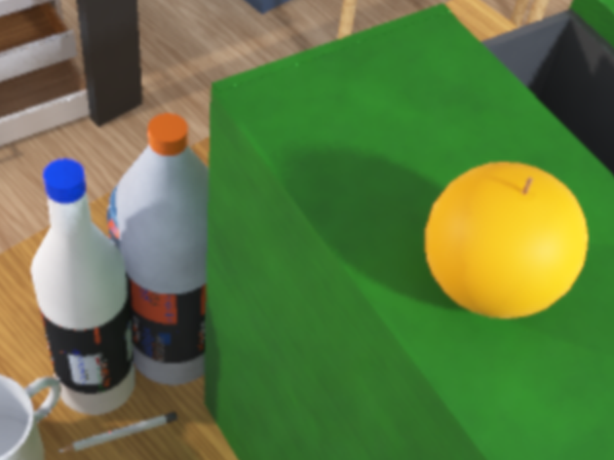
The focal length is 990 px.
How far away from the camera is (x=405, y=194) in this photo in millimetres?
595

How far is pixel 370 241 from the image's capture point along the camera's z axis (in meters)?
0.57

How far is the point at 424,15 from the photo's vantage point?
699 millimetres

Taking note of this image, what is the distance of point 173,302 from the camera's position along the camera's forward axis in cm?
85.3

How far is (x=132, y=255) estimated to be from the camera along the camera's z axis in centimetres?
81.9

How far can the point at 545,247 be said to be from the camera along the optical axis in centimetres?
49.1

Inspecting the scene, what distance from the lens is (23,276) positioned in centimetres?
102.7

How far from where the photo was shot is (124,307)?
841 millimetres
